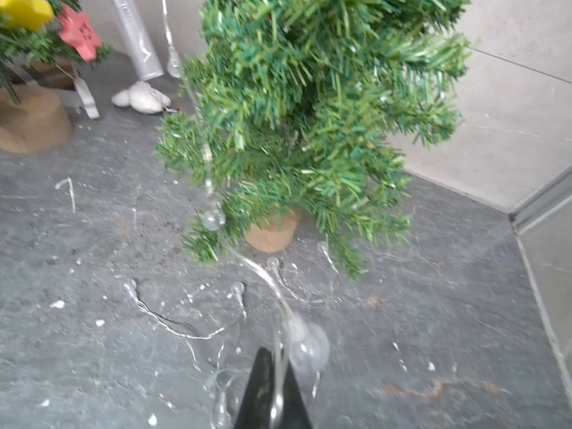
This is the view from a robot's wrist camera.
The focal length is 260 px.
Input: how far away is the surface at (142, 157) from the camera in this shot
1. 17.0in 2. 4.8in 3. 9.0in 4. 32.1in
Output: 1. 17.0in
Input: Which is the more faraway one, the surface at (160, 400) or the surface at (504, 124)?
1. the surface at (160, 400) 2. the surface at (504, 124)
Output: 2. the surface at (504, 124)
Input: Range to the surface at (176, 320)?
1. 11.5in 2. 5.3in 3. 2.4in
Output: 1. 11.5in
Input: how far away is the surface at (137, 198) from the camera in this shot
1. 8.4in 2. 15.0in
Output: 2. 15.0in
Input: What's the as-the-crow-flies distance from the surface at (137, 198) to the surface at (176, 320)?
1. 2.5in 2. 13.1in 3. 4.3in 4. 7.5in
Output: 4. 7.5in
